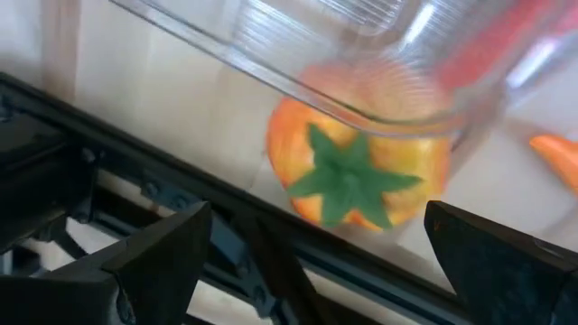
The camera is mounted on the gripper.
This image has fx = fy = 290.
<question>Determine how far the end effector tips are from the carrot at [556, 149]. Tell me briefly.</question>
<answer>My estimate: 13.6 cm.</answer>
